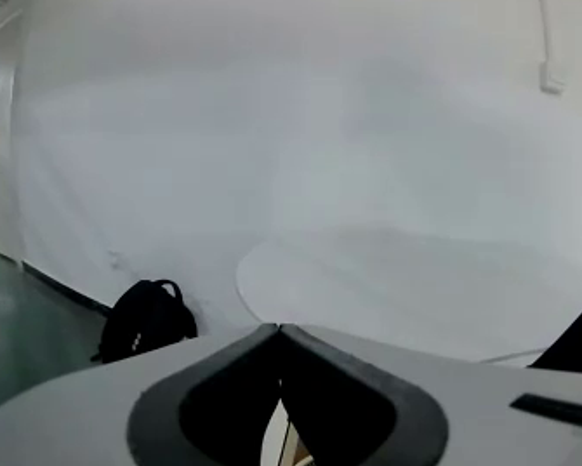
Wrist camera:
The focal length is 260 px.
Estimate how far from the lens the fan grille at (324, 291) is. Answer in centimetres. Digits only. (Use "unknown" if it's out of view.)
unknown

Where in the image do you see a curved white wall, and how far from the camera (in centimetres)? (Use "unknown" if it's out of view.)
(336, 101), 67.0 cm

Which is closer to the camera if you compare the point at (112, 219) and the black backpack at (145, 317)? (Use "unknown" if it's out of view.)
black backpack at (145, 317)

What is the direct line distance between the point at (435, 134) and the point at (209, 126) in centimetres? Digits only.
68.8

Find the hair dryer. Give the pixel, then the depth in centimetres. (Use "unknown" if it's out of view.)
unknown

What's the camera's distance to the point at (468, 211) in centimetres? Digits only.
66.5

